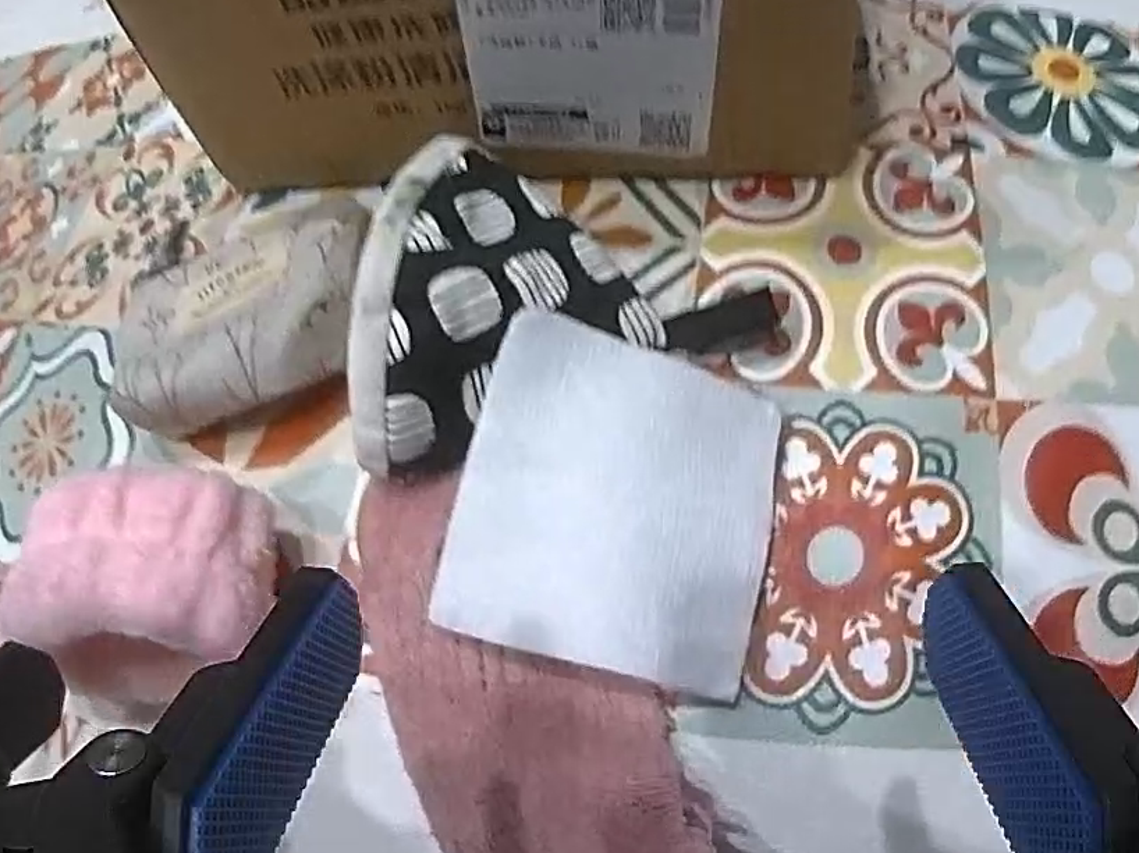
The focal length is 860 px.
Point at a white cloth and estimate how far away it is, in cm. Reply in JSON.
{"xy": [614, 503], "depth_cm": 19.9}
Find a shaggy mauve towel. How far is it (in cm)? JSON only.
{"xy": [553, 792], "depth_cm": 17.2}
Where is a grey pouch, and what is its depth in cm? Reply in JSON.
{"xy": [227, 333], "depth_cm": 23.7}
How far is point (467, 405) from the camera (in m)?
0.210
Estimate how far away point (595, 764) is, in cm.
17.5
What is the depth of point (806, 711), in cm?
19.4
